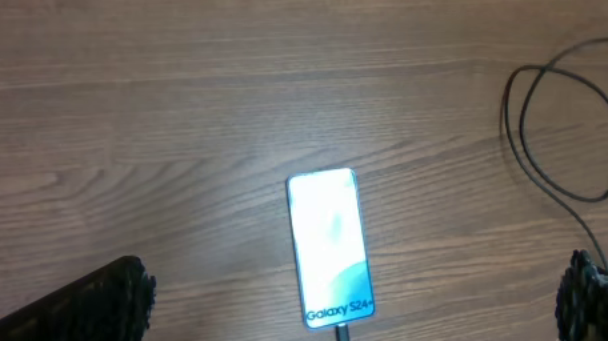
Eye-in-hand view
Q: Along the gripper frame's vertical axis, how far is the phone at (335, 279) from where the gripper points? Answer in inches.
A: down 10.7 inches
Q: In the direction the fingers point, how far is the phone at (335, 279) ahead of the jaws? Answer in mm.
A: 270 millimeters
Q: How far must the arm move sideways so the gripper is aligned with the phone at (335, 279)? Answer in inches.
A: left 1.1 inches
